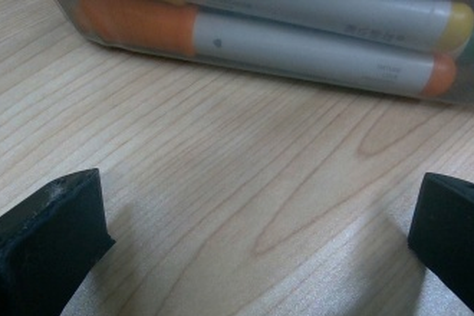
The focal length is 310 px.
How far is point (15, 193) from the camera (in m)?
0.10
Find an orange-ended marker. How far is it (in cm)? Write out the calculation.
Pixel: (187, 32)
Edges: (260, 67), (268, 22)
Size in the image = √((268 - 260)² + (67 - 22)²) = 46 px
Real size ≈ 1.6 cm
Depth = focal length × real size / size in the image = 310 × 1.6 / 46 = 10.8 cm
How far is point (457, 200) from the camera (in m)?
0.07
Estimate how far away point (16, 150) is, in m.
0.11
